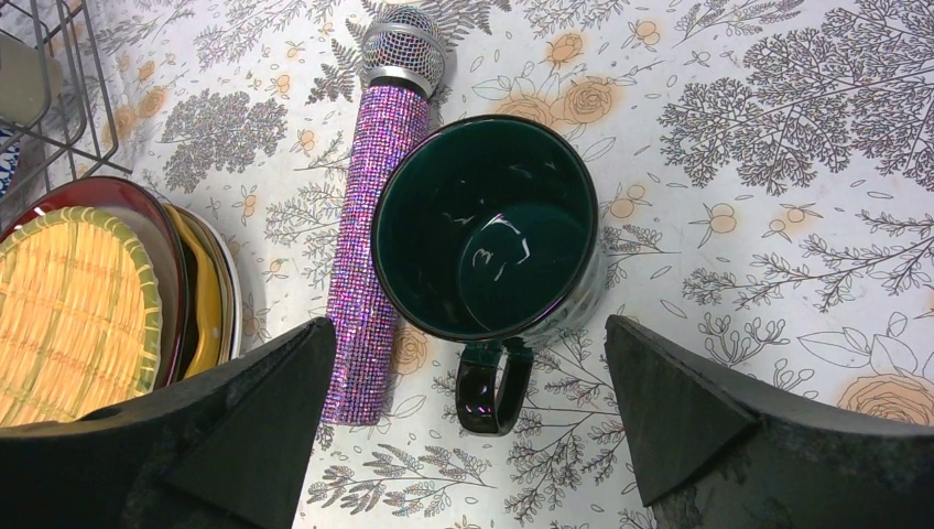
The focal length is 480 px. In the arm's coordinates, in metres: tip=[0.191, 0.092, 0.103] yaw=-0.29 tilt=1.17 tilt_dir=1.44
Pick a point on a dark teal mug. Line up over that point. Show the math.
Dark teal mug: pixel (485, 222)
Where the gripper would land: (486, 335)
Offset right in the image ≈ -0.024 m
Offset up in the image ≈ 0.070 m
Image right, in the arm's axes = (cos(yaw), sin(yaw)) = (cos(-0.29), sin(-0.29)) = (0.958, -0.286)
Image up, in the arm's axes = (-sin(yaw), cos(yaw)) = (0.286, 0.958)
Move = offset right · image right + offset up · image up = -0.024 · (0.958, -0.286) + 0.070 · (0.286, 0.958) = (-0.003, 0.074) m
New position = tip + move = (0.191, 0.092) + (-0.003, 0.074) = (0.188, 0.166) m
Length of the move = √((-0.003)² + 0.074²) = 0.074 m
Lined up to begin with (within 0.02 m)? 0.074 ≥ 0.02, so no
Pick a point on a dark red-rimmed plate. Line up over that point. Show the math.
Dark red-rimmed plate: pixel (153, 209)
Where the gripper would land: (486, 335)
Offset right in the image ≈ -0.205 m
Offset up in the image ≈ 0.083 m
Image right, in the arm's axes = (cos(yaw), sin(yaw)) = (cos(-0.29), sin(-0.29)) = (0.958, -0.286)
Image up, in the arm's axes = (-sin(yaw), cos(yaw)) = (0.286, 0.958)
Move = offset right · image right + offset up · image up = -0.205 · (0.958, -0.286) + 0.083 · (0.286, 0.958) = (-0.173, 0.138) m
New position = tip + move = (0.191, 0.092) + (-0.173, 0.138) = (0.018, 0.230) m
Length of the move = √((-0.173)² + 0.138²) = 0.221 m
Lined up to begin with (within 0.02 m)? 0.221 ≥ 0.02, so no
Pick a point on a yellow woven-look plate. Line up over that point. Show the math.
Yellow woven-look plate: pixel (66, 297)
Where the gripper would land: (486, 335)
Offset right in the image ≈ -0.271 m
Offset up in the image ≈ 0.037 m
Image right, in the arm's axes = (cos(yaw), sin(yaw)) = (cos(-0.29), sin(-0.29)) = (0.958, -0.286)
Image up, in the arm's axes = (-sin(yaw), cos(yaw)) = (0.286, 0.958)
Move = offset right · image right + offset up · image up = -0.271 · (0.958, -0.286) + 0.037 · (0.286, 0.958) = (-0.249, 0.113) m
New position = tip + move = (0.191, 0.092) + (-0.249, 0.113) = (-0.058, 0.205) m
Length of the move = √((-0.249)² + 0.113²) = 0.273 m
Lined up to begin with (within 0.02 m)? 0.273 ≥ 0.02, so no
